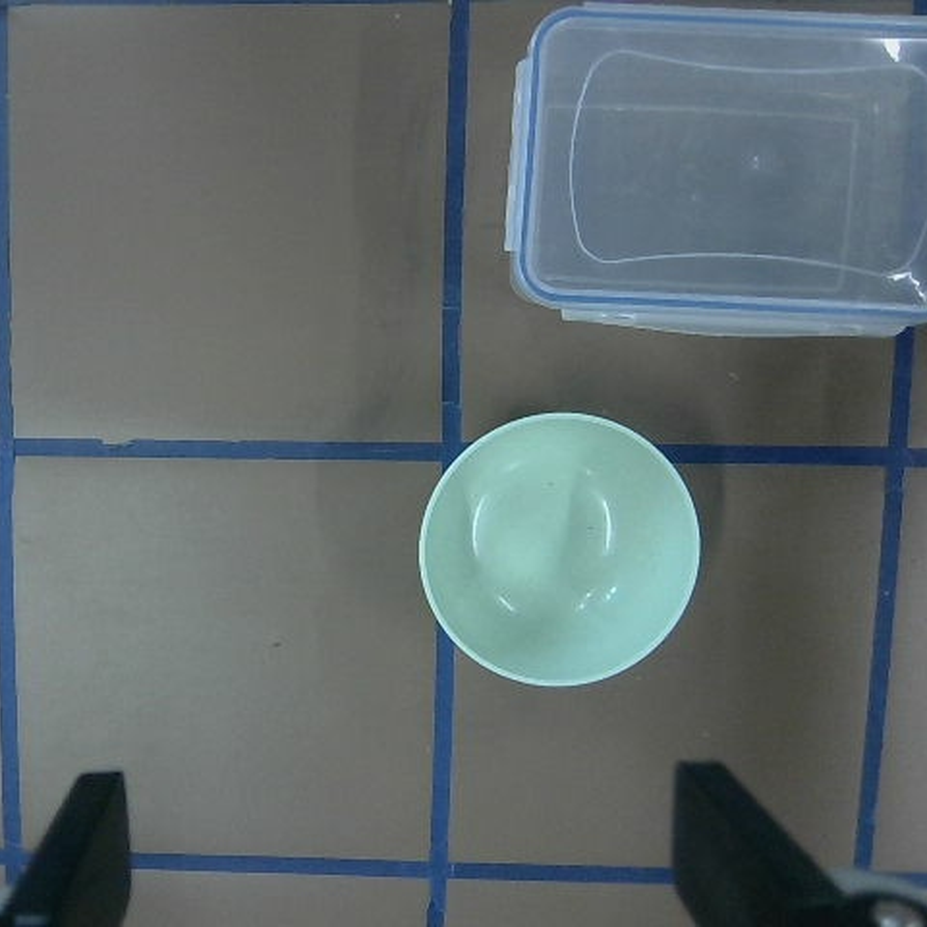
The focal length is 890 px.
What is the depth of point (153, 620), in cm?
49.6
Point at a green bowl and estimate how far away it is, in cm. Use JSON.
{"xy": [559, 539], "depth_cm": 47.8}
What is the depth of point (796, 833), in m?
0.49
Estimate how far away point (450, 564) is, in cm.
45.9
